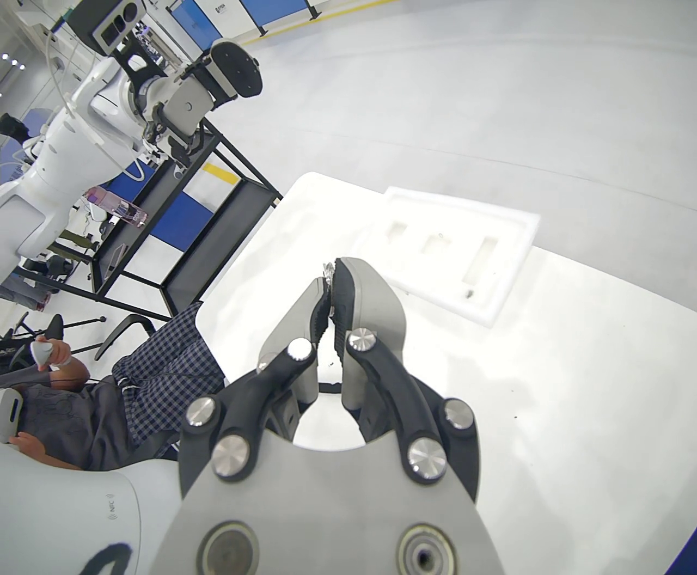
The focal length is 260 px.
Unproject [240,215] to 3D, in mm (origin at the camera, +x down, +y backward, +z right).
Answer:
(-310, -1354, -524)

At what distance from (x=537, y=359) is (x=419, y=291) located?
0.689ft

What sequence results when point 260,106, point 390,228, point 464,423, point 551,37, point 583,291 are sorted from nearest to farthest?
point 464,423 < point 583,291 < point 390,228 < point 551,37 < point 260,106

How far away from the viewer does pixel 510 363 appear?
0.392m

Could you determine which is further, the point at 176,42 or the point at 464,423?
the point at 176,42

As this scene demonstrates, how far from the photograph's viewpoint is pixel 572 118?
3.661 ft

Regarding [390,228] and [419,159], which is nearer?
[390,228]

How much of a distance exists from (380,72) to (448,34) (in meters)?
0.571

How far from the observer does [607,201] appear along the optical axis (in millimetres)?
922

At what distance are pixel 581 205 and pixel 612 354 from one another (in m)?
0.938

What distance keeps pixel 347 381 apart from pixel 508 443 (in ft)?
1.355

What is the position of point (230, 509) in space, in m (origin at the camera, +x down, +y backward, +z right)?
(0.047, -0.048, -0.022)

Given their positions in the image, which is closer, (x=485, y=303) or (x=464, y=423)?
(x=464, y=423)

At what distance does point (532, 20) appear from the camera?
1489 millimetres

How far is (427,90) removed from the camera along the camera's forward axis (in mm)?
1682

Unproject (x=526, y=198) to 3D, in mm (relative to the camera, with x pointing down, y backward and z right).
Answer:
(-334, -1086, 813)

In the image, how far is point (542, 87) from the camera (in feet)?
4.138

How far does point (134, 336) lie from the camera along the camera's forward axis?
2.148 m

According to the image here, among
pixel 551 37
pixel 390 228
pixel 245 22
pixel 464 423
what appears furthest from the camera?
pixel 245 22

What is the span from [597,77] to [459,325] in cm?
166.5

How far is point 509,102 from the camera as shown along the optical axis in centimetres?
132.6

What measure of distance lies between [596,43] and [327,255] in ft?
6.395

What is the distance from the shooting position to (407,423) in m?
0.064
